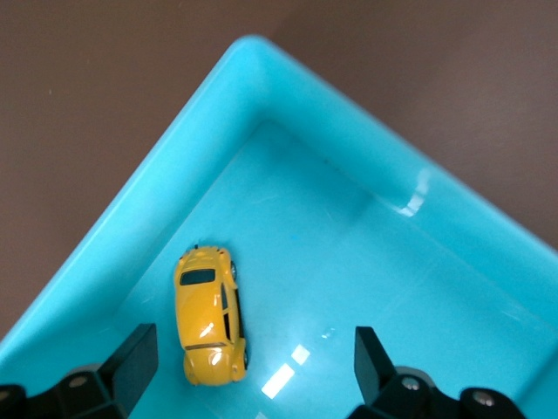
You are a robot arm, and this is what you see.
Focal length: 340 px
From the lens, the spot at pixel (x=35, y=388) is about 0.189 meters away.
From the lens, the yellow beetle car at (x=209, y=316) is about 0.240 meters away.
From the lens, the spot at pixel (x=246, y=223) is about 0.281 meters away.
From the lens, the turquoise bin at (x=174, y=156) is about 0.201 meters away.
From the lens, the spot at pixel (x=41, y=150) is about 0.293 meters away.
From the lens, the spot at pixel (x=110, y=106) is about 0.291 meters away.
